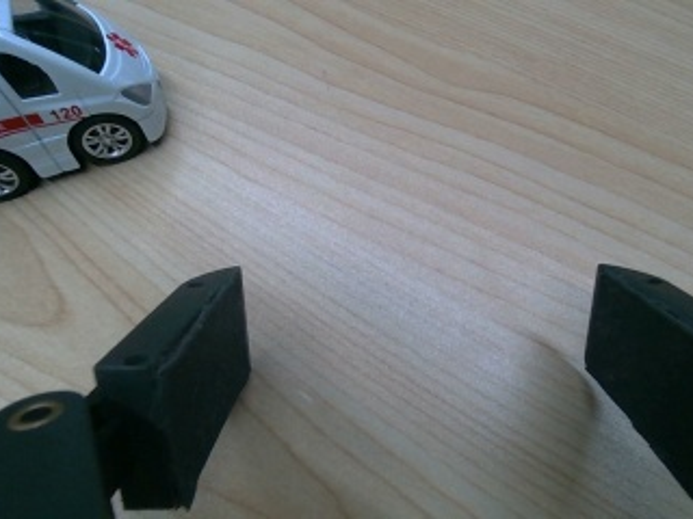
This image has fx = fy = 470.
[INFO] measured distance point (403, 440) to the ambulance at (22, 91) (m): 0.118
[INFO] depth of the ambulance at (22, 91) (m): 0.115
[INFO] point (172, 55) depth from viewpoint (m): 0.160
